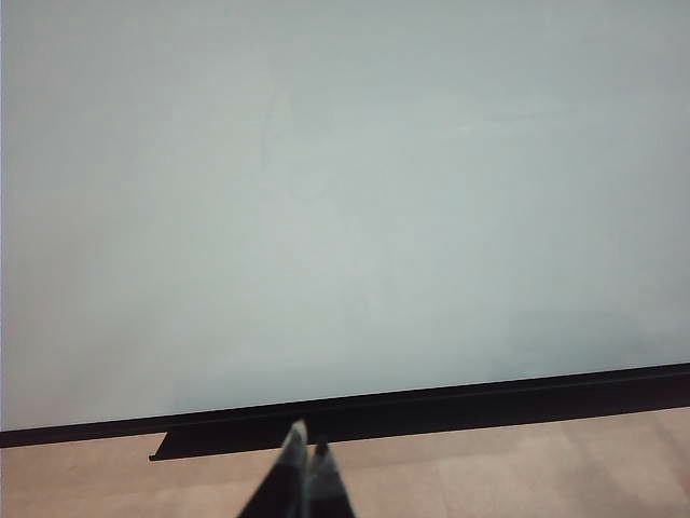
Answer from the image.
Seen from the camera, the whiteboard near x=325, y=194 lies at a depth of 40 centimeters.
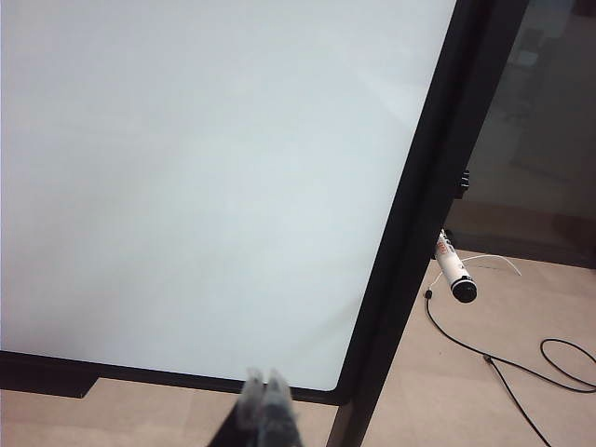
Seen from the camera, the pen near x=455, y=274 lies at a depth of 29 centimeters.
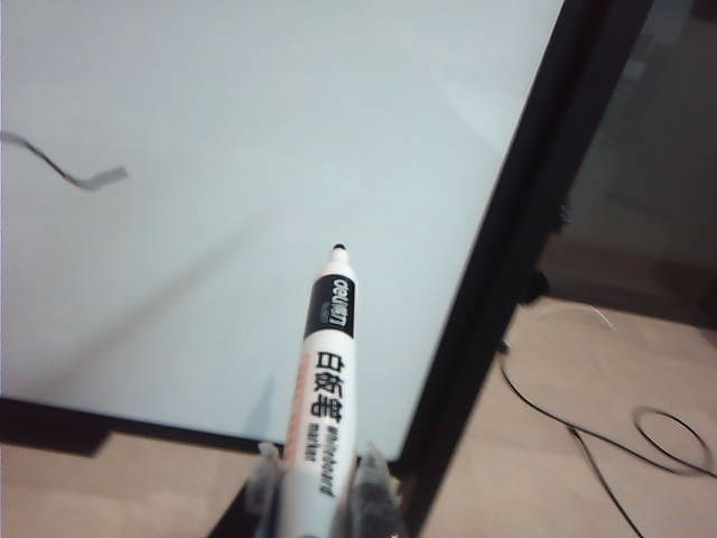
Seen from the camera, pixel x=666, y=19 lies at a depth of 172 centimeters.
